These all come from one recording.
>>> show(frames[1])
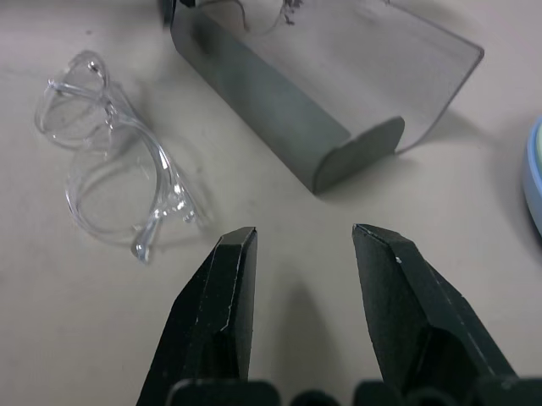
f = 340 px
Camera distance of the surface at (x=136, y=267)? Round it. 13 centimeters.
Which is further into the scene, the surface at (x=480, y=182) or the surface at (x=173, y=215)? The surface at (x=480, y=182).
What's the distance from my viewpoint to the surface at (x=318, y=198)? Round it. 16 centimeters.
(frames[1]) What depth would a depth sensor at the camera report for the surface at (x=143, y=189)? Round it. 15 centimeters.
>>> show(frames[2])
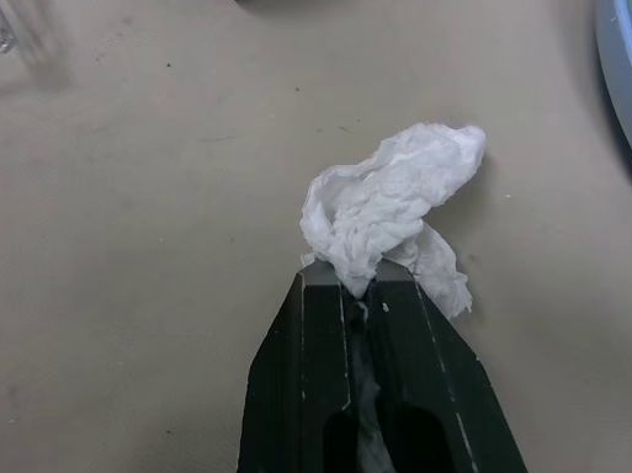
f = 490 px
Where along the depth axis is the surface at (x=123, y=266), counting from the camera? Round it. 10 centimeters.
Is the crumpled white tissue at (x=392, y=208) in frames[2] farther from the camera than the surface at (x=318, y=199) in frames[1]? No.
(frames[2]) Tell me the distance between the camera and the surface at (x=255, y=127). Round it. 12 centimeters.
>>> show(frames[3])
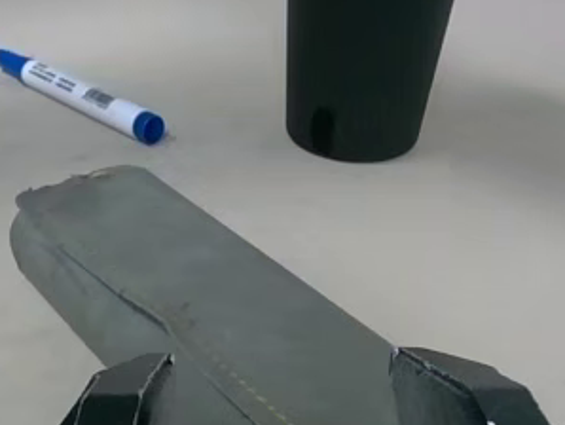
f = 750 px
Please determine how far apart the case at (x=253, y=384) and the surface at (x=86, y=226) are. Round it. 8 centimeters.
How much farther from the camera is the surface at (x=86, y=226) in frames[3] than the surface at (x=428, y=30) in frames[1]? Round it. 4 centimeters.
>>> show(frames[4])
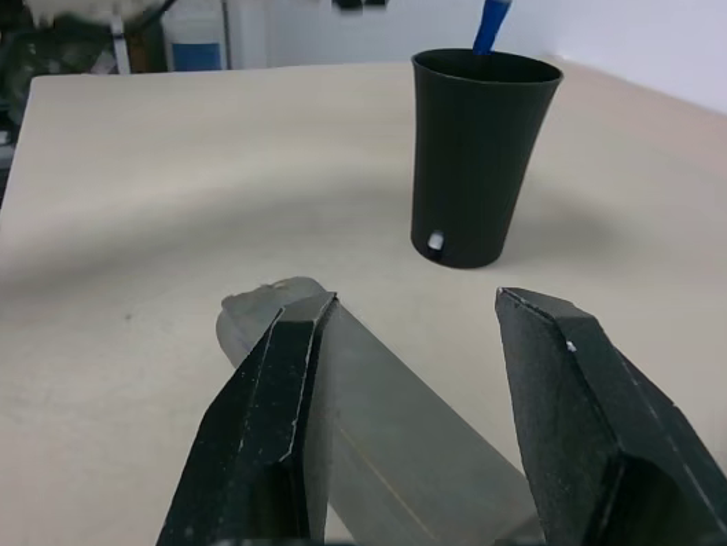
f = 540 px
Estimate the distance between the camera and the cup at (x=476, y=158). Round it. 28 centimeters.
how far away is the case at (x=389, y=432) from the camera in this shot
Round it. 18 centimeters.
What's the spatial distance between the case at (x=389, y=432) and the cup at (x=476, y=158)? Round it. 16 centimeters.
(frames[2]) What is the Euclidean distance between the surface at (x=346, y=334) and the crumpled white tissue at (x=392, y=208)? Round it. 3 centimeters.
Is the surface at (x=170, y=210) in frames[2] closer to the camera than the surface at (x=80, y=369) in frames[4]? Yes.
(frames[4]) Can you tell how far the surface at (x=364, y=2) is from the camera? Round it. 26 centimeters.
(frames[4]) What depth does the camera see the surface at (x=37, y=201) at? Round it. 34 centimeters.
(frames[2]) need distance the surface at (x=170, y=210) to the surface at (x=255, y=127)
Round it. 3 centimeters.
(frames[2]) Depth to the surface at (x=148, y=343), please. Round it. 10 centimeters.
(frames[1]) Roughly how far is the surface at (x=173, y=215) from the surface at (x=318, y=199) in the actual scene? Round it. 7 centimeters.
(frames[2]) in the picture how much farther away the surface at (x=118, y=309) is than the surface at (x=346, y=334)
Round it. 3 centimeters.
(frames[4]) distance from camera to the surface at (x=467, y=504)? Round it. 16 centimeters.
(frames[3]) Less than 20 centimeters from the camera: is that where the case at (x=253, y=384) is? Yes.
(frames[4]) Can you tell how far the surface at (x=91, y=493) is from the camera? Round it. 19 centimeters.
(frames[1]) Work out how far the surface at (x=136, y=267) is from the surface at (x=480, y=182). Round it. 17 centimeters.
